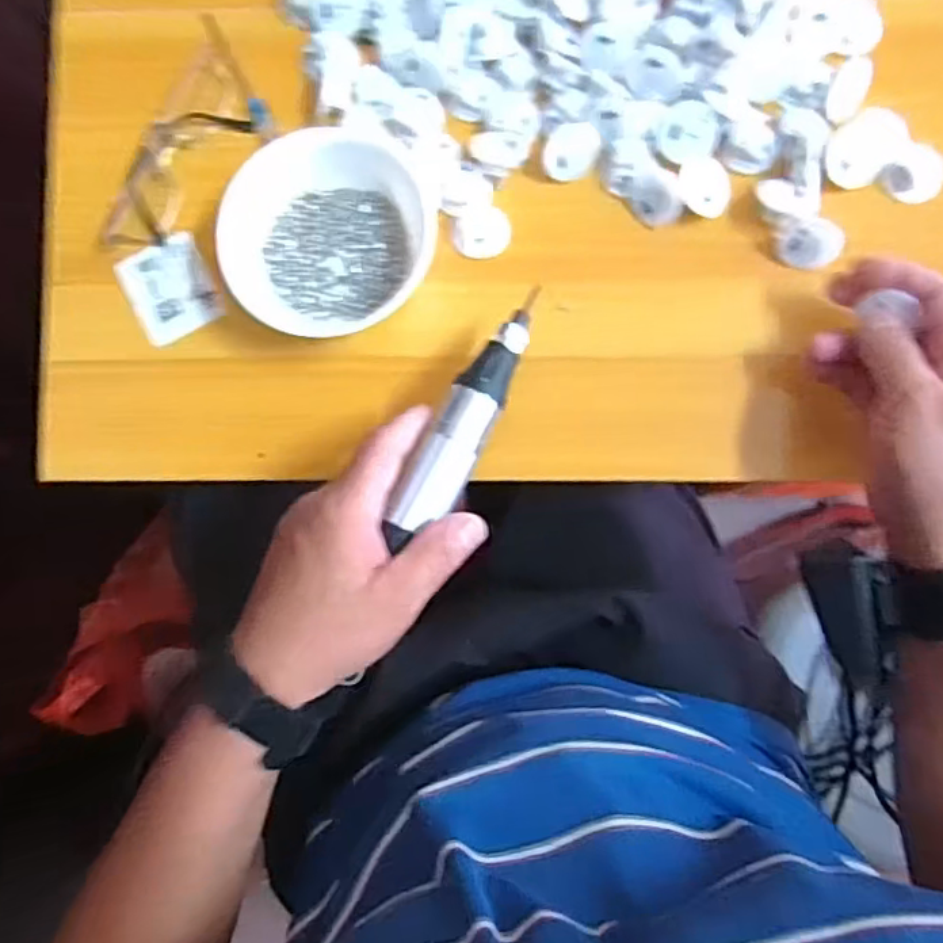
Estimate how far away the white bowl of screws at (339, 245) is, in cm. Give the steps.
Edge pixels: (214, 230), (438, 230)
Real span parallel to the image plane ~ 13.0 cm
Span in the image = 438 - 214 = 224 px
Focal length ~ 770 px
Distance = focal length * real span / span in the image = 770 * 13.0 / 224 = 44.7 cm
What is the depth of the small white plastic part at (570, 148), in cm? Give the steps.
Edge pixels: (541, 152), (600, 152)
Real span parallel to the image plane ~ 3.5 cm
Span in the image = 600 - 541 = 59 px
Distance = focal length * real span / span in the image = 770 * 3.5 / 59 = 45.7 cm
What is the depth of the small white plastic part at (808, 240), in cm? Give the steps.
Edge pixels: (771, 243), (845, 243)
Real span parallel to the image plane ~ 4.3 cm
Span in the image = 845 - 771 = 74 px
Distance = focal length * real span / span in the image = 770 * 4.3 / 74 = 44.7 cm
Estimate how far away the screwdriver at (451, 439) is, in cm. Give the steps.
Edge pixels: (534, 290), (394, 554)
Real span parallel to the image plane ~ 15.6 cm
Span in the image = sqrt((534 - 394)**2 + (554 - 290)**2) = 299 px
Distance = focal length * real span / span in the image = 770 * 15.6 / 299 = 40.2 cm
